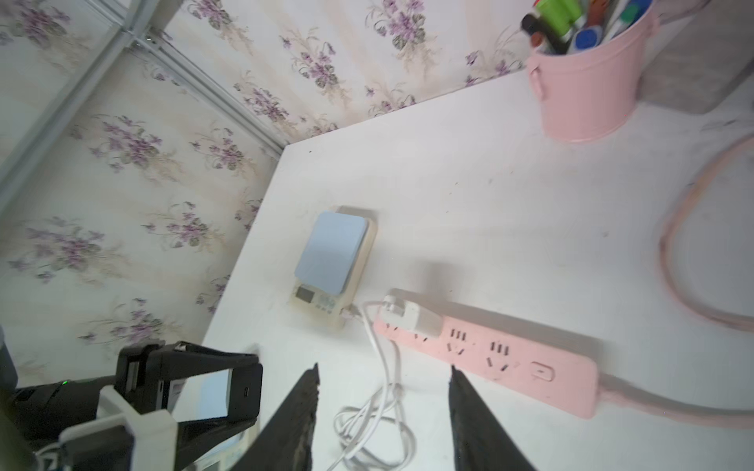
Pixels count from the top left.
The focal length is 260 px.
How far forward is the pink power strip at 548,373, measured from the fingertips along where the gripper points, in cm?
The pink power strip at 548,373: 9.2 centimeters.
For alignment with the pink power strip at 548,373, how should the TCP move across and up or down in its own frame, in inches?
Move 5.7 inches right and 4.5 inches down.
